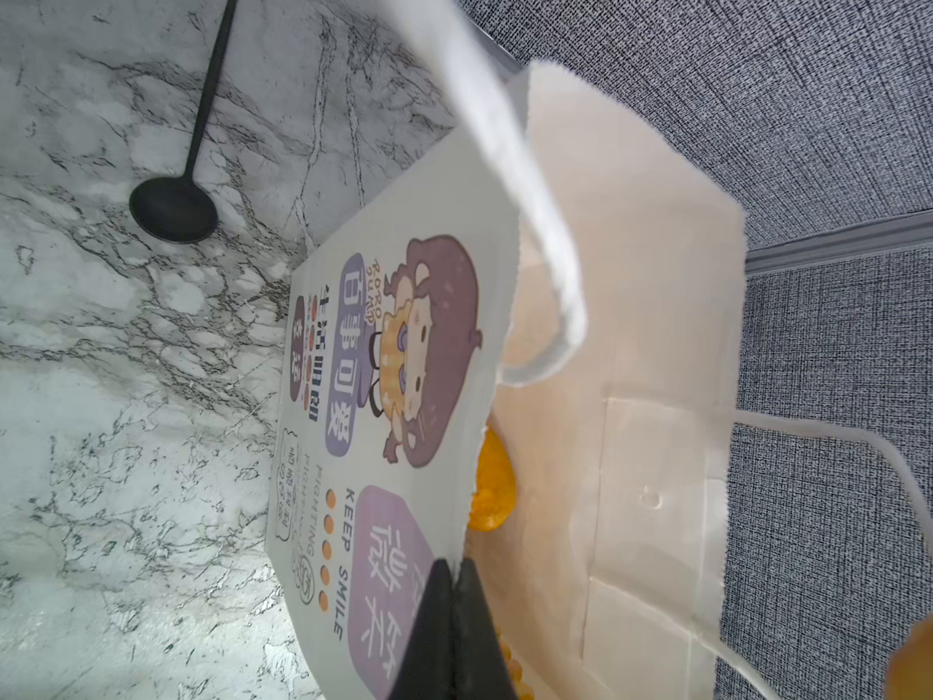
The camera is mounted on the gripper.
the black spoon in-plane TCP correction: Left by 18.2cm and up by 5.4cm
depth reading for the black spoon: 26.6cm
